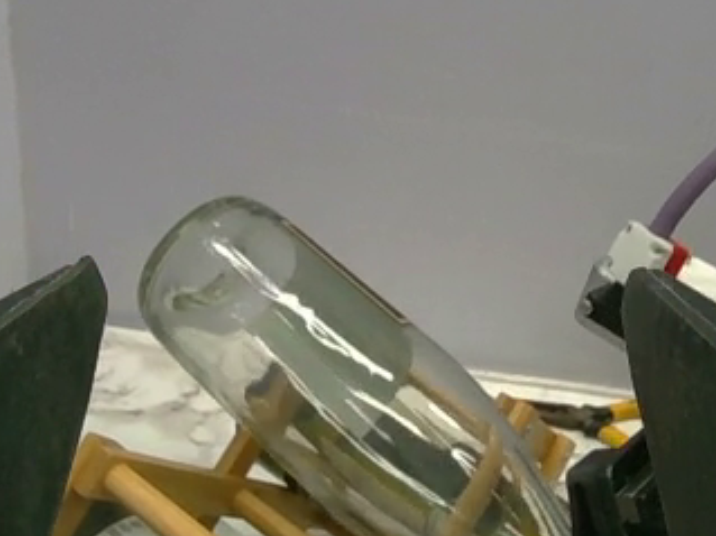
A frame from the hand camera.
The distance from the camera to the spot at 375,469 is three hundred sixty-seven millimetres.
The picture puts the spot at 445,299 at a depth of eight hundred nine millimetres.
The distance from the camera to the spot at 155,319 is four hundred nine millimetres.
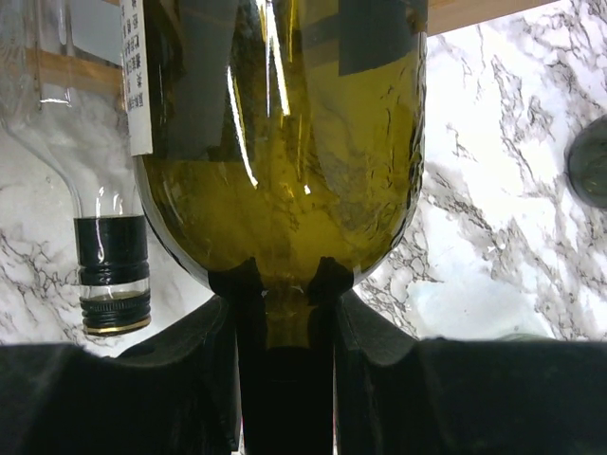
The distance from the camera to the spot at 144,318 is one hundred seventy-one millimetres.
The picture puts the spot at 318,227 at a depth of seventy-five millimetres.
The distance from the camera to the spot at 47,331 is two hundred thirty-eight millimetres.
